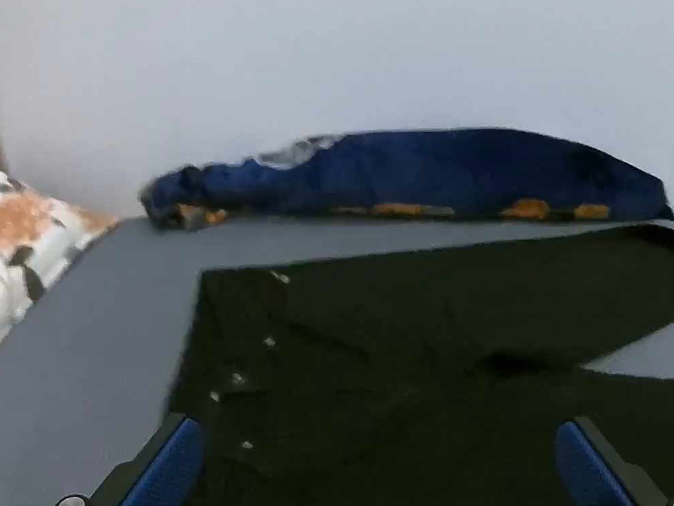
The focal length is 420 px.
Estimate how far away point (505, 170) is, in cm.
52.8
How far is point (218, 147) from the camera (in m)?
0.636
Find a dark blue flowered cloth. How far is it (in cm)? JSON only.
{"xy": [456, 173], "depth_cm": 53.1}
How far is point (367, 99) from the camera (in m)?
0.578
